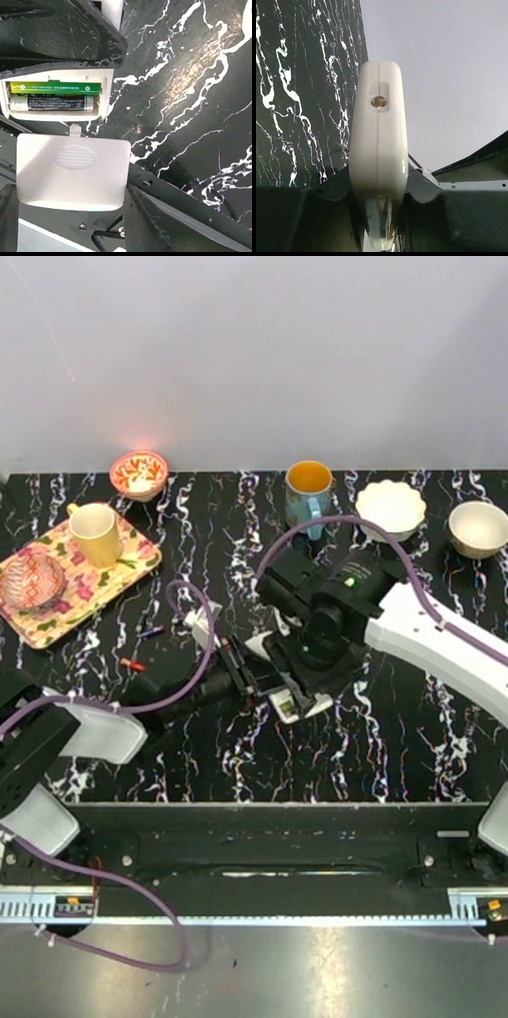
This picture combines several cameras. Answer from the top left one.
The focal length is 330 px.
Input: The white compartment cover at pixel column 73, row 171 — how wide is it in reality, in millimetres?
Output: 50 millimetres.
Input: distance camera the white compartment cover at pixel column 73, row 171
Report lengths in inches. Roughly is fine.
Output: 6 inches.
